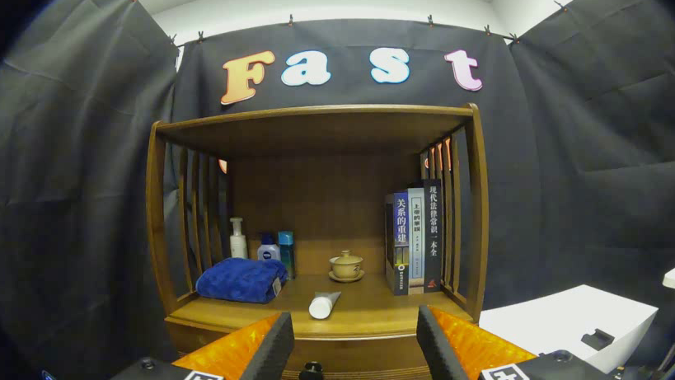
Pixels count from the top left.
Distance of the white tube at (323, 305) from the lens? around 44 cm
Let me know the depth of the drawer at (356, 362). around 34 cm
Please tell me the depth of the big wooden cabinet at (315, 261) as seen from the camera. around 73 cm
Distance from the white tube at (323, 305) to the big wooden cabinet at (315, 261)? around 30 cm
